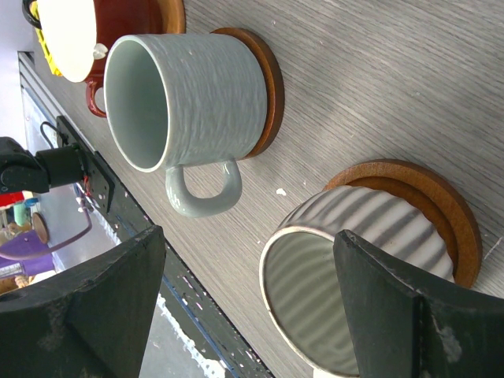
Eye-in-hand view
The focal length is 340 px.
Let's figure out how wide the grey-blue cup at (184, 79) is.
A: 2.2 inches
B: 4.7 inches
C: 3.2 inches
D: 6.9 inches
B
